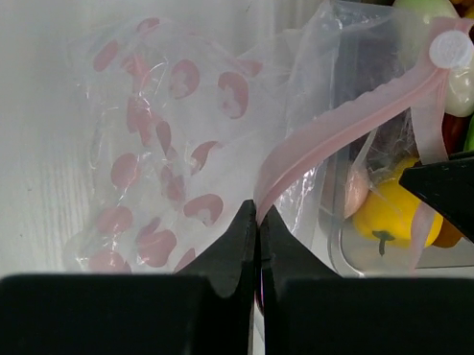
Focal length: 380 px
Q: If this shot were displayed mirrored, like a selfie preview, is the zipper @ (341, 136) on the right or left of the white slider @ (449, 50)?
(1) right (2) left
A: (1)
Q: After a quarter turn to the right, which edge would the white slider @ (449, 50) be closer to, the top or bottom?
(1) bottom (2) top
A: (1)
